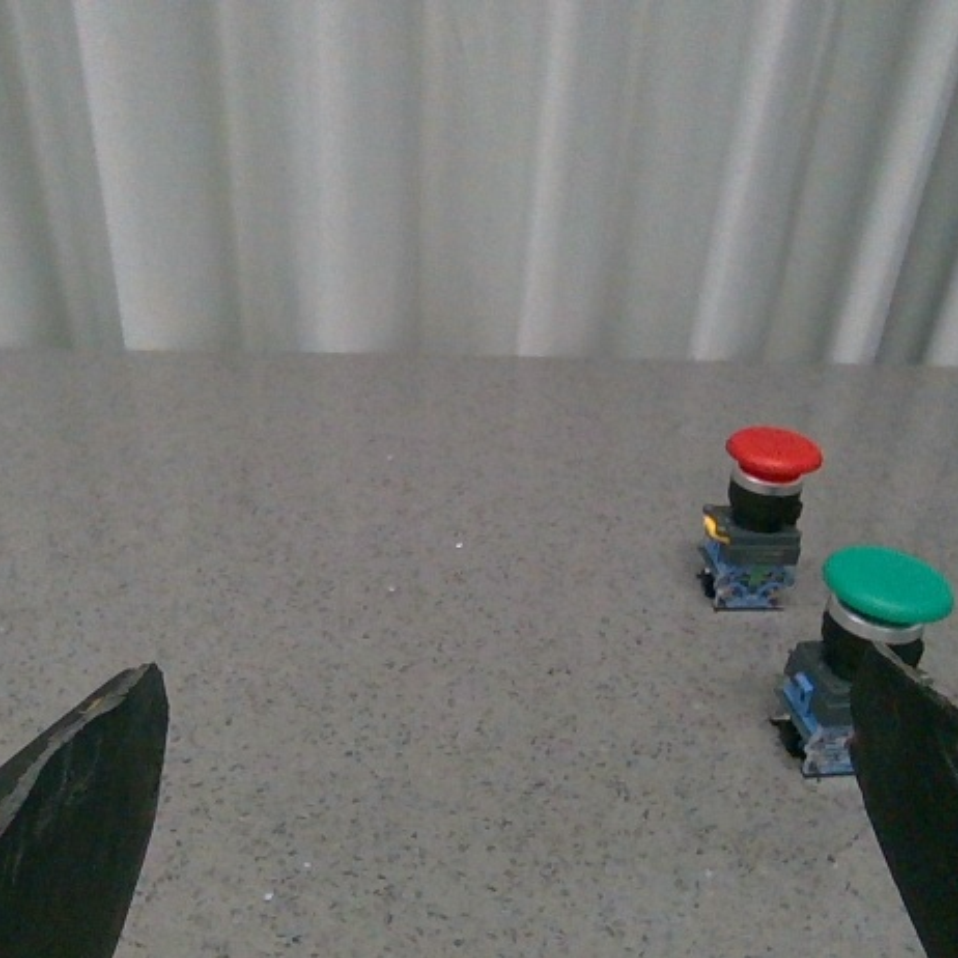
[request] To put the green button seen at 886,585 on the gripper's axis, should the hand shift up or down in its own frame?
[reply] down
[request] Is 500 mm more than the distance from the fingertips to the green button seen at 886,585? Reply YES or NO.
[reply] YES
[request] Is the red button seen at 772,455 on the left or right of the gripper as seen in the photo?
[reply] right
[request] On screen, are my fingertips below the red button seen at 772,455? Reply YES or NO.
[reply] YES
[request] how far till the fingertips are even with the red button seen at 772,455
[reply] about 22.7 cm
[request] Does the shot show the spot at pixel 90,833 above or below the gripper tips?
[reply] below
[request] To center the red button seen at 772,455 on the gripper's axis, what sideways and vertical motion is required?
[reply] 13.7 cm to the right, 8.1 cm down
